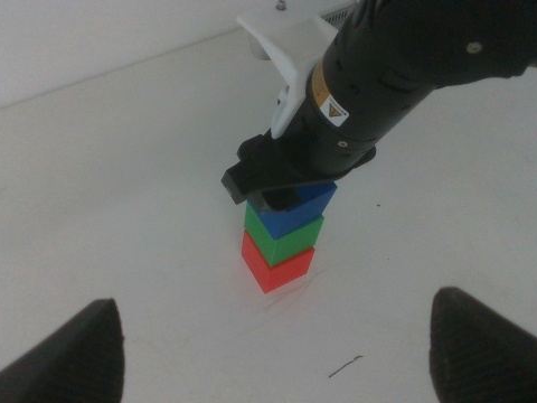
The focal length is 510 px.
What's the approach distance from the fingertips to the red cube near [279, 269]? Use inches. Around 12.6 in.
